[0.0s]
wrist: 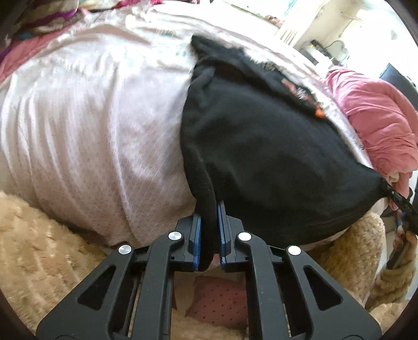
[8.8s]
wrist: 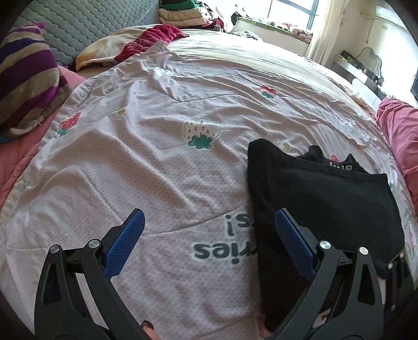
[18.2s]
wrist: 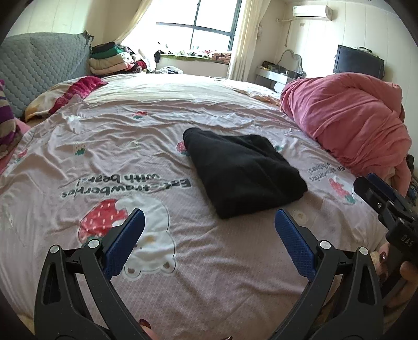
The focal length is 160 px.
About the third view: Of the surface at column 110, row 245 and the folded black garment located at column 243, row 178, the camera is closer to the surface at column 110, row 245.
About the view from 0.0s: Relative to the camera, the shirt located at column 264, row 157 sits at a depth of 6.4 inches.
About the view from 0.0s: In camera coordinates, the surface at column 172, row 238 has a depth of 2.9 inches.
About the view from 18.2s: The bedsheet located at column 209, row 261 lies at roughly 7.3 inches from the camera.
